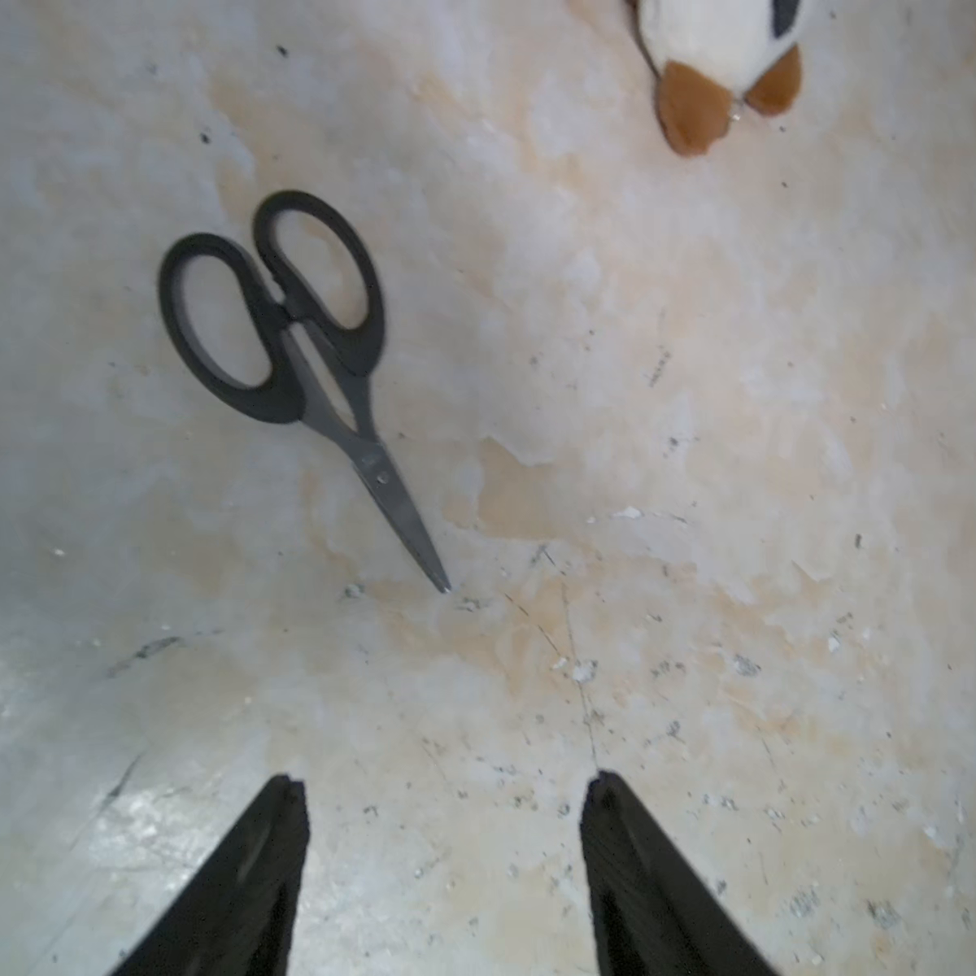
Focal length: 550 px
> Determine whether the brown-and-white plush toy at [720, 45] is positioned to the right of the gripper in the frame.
Yes.
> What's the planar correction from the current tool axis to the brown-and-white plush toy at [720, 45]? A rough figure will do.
You'd move 9 centimetres to the right and 13 centimetres up.
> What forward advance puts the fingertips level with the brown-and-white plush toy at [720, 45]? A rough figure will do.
About 18 centimetres along the axis.
